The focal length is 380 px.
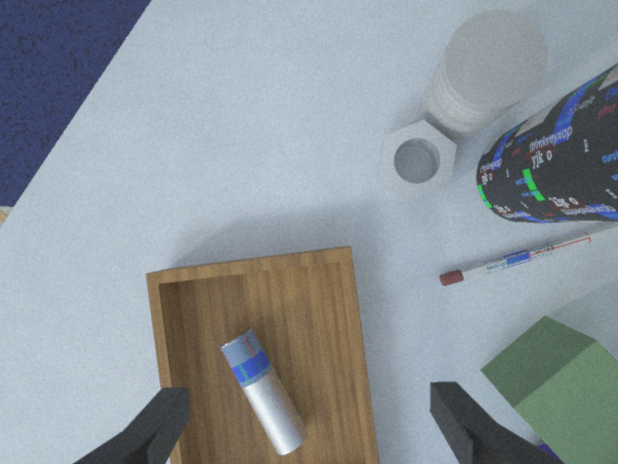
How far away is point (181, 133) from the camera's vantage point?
24.4cm

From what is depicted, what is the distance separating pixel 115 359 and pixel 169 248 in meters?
0.083

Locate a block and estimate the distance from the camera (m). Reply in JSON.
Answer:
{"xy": [563, 392], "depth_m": 0.174}

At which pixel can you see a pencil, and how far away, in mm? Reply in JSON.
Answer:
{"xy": [531, 254], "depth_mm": 214}

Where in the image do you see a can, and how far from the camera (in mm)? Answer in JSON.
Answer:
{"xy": [559, 159], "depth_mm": 130}

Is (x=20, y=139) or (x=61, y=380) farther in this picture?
(x=20, y=139)

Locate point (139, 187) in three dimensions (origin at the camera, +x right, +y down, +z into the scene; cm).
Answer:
(-11.0, -2.9, 24.8)

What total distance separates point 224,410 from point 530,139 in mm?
223

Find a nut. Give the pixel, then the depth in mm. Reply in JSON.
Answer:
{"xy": [428, 143], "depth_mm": 211}

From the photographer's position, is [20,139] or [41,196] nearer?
[41,196]

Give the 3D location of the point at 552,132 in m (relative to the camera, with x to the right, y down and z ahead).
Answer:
(0.086, -0.035, 0.135)

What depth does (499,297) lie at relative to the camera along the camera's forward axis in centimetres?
22.3

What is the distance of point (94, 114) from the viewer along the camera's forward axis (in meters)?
0.251

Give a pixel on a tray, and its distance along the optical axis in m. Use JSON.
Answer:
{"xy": [290, 342], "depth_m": 0.235}

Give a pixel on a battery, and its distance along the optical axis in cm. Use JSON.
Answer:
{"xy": [265, 392], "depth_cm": 21.6}

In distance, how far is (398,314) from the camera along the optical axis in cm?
23.0

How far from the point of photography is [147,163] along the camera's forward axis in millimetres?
247

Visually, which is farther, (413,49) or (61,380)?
(61,380)

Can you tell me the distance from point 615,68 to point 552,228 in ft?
0.415

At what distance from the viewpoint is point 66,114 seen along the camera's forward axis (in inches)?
25.79

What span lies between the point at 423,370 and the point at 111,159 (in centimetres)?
23.7

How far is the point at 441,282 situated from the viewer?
0.222 metres

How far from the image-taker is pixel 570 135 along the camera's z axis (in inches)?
4.84
